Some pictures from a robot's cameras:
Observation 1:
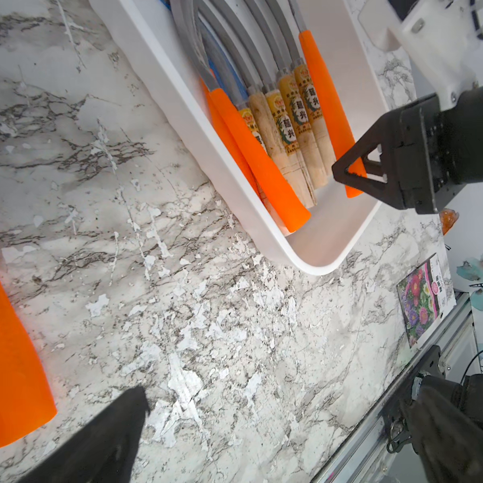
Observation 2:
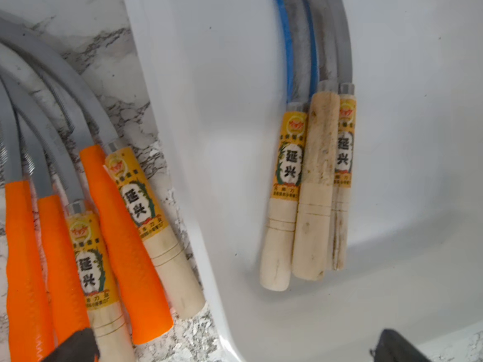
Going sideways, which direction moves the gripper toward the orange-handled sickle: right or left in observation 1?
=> left
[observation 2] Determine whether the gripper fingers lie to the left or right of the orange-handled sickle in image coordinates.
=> right
